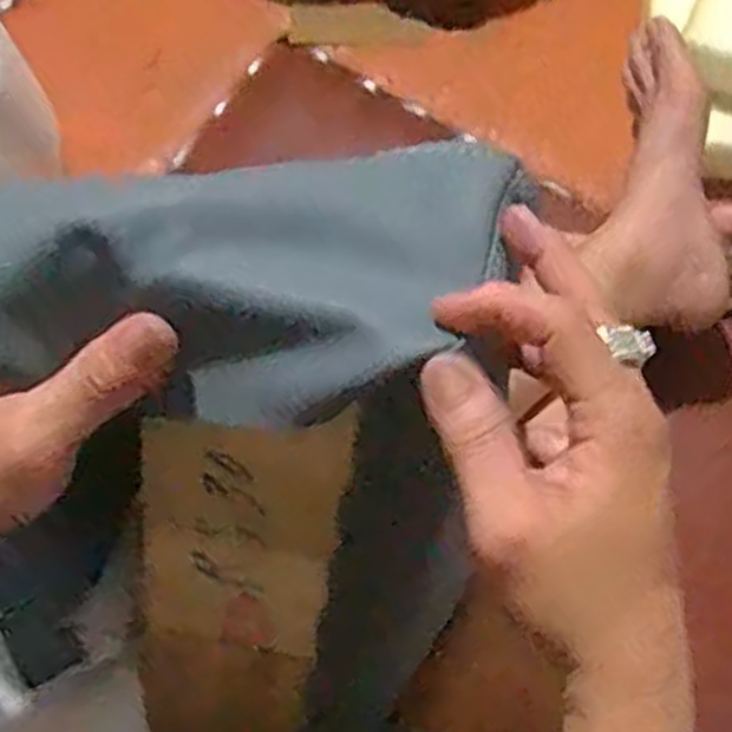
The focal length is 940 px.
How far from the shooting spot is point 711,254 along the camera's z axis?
0.696m

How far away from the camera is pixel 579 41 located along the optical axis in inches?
38.00

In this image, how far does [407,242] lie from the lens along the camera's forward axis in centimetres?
34.7

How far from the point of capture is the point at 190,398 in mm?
352

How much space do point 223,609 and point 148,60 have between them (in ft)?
2.246

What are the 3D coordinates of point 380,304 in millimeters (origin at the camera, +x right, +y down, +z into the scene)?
(7, -21, 329)

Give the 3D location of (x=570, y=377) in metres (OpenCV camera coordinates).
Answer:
(0.068, 0.004, 0.305)

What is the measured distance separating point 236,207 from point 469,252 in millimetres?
83

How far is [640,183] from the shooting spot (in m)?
0.700

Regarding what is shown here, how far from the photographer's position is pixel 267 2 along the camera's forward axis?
956mm

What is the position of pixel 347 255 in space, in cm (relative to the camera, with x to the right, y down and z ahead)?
(-0.5, -3.8, 33.9)

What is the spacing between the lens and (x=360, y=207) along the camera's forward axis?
35.1 centimetres

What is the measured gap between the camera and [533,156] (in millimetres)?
927

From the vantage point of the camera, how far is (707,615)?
0.705 m
